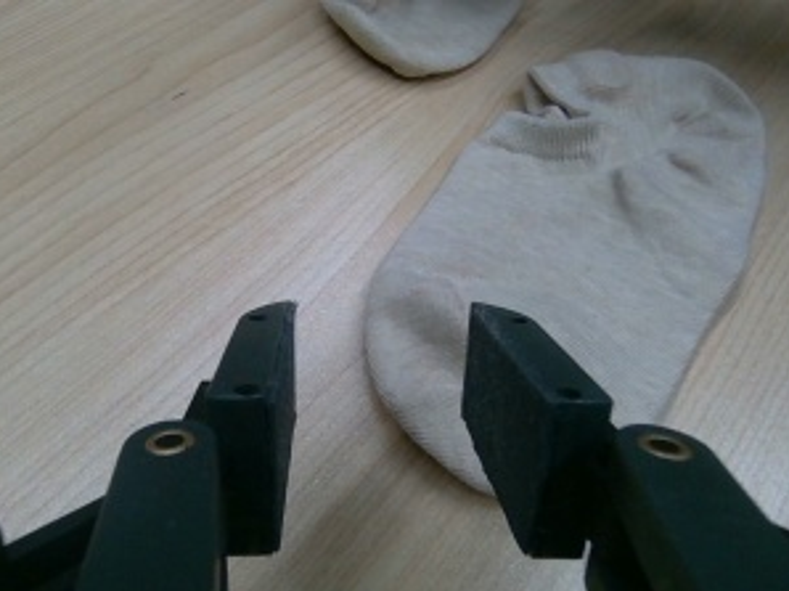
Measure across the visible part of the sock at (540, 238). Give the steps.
Actual span ~ 8.7 cm
Edge pixels: (452, 173), (692, 352)
Span in the image = sqrt((692 - 452)**2 + (352 - 173)**2) = 299 px
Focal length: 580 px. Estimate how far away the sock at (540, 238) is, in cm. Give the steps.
Distance = focal length * actual span / span in the image = 580 * 8.7 / 299 = 16.9 cm
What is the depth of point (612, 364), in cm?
15.0
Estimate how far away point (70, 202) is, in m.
0.181
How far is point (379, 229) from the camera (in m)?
0.176
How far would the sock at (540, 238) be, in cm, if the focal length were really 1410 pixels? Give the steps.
Distance = focal length * actual span / span in the image = 1410 * 8.7 / 299 = 41.0 cm
